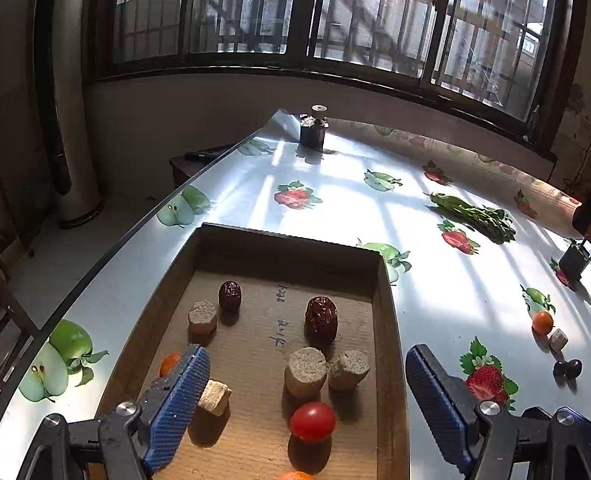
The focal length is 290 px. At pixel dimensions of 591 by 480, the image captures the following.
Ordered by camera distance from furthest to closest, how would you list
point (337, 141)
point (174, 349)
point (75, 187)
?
1. point (75, 187)
2. point (337, 141)
3. point (174, 349)

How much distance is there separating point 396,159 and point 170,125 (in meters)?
1.251

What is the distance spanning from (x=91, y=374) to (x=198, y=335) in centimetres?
10.8

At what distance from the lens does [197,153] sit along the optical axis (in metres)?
1.212

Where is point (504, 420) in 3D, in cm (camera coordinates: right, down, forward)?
(6.0, 5.0, 5.6)

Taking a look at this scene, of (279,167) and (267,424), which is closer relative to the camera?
(267,424)

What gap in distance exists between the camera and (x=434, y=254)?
369 millimetres

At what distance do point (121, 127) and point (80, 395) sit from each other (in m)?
1.733

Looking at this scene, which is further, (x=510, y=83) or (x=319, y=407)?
(x=510, y=83)

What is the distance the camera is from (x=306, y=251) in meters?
0.306

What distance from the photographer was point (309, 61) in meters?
1.220

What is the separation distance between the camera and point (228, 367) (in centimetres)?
21.5

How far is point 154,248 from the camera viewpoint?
0.999 ft

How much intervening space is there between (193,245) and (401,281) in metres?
0.235

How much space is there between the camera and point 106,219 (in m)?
1.559

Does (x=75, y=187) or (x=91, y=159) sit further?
(x=91, y=159)

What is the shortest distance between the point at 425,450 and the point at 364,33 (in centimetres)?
148.4

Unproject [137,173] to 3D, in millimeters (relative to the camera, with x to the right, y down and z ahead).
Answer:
(-981, -432, 1610)

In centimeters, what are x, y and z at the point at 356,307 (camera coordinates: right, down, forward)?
(6.1, 6.7, 28.1)

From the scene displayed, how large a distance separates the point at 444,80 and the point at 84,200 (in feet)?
6.853

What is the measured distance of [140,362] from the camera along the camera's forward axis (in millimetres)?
195

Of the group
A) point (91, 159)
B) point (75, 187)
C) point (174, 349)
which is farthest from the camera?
point (91, 159)

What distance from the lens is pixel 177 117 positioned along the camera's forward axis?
53.48 inches
